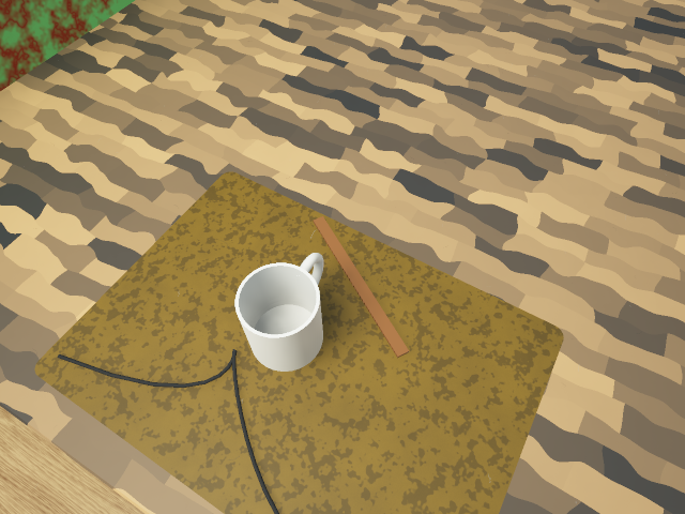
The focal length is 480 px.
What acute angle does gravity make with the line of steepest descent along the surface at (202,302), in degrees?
90

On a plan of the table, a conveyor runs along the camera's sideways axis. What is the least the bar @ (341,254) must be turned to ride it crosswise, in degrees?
28

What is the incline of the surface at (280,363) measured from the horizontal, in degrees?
90

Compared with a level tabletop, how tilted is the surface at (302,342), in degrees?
90

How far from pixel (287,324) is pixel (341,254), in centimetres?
10

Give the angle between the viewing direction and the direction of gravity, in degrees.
33

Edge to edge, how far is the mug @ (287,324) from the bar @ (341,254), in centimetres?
4

